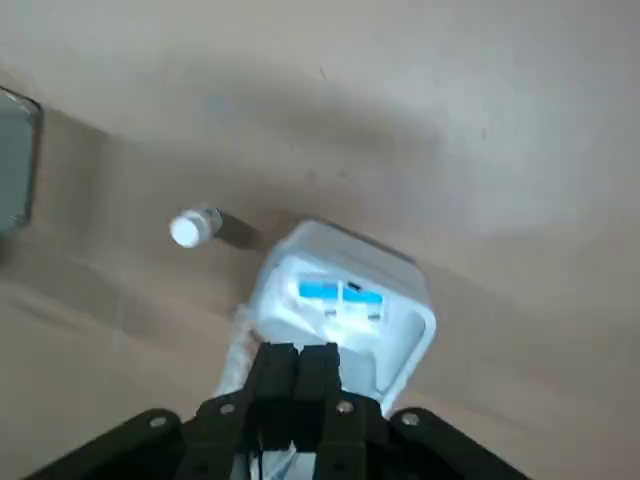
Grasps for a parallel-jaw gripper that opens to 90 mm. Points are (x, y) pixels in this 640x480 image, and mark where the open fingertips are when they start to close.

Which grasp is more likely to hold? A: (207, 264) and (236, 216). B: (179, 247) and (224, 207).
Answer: B

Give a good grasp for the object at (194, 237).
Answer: [[167, 210], [234, 242]]

